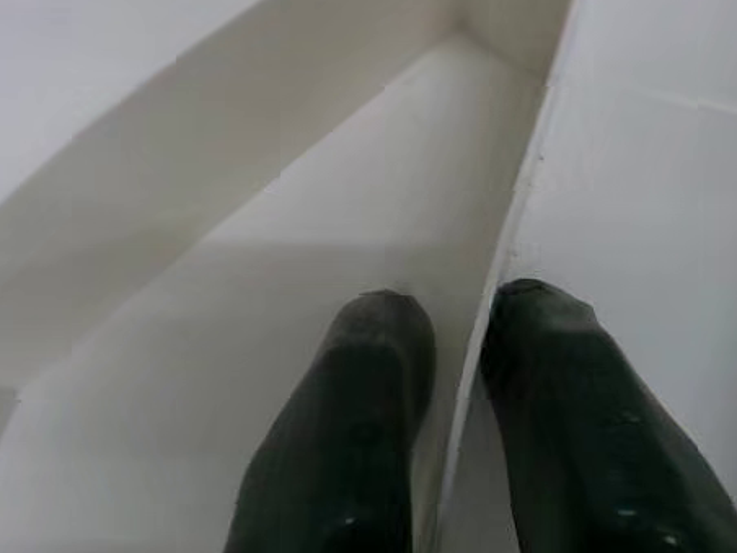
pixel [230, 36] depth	9.3 centimeters
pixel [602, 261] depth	10.3 centimeters
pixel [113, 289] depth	11.0 centimeters
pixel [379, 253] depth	10.9 centimeters
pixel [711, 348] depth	9.9 centimeters
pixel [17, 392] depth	11.0 centimeters
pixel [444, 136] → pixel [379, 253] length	2.3 centimeters
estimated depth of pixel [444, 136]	11.3 centimeters
